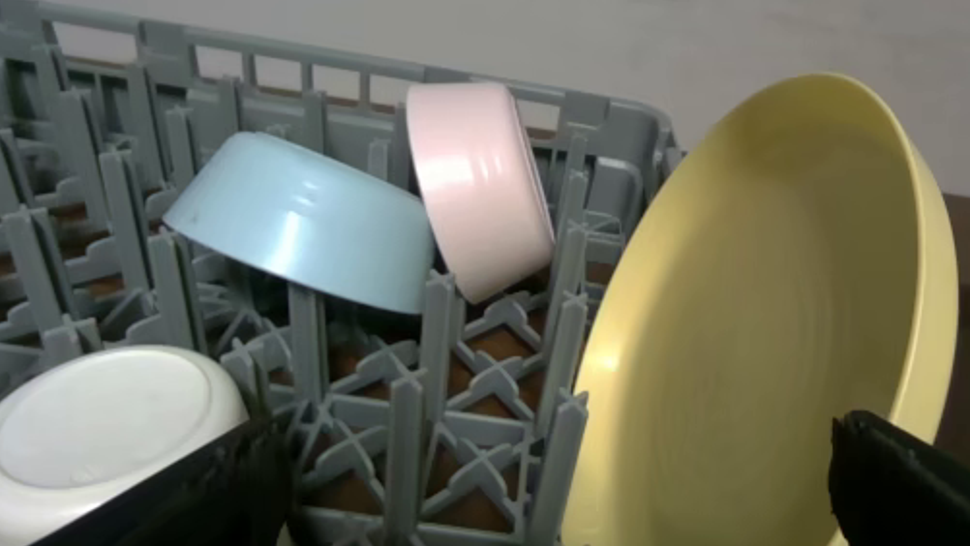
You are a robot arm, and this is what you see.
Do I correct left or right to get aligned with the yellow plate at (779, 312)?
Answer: Right
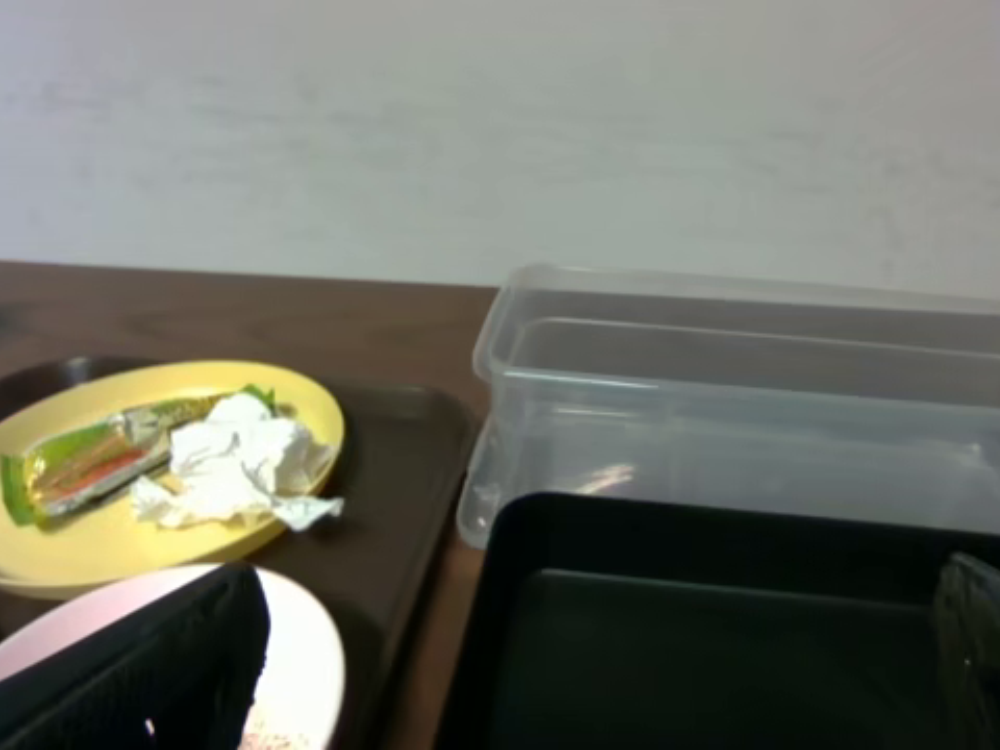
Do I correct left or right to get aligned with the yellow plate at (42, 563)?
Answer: Left
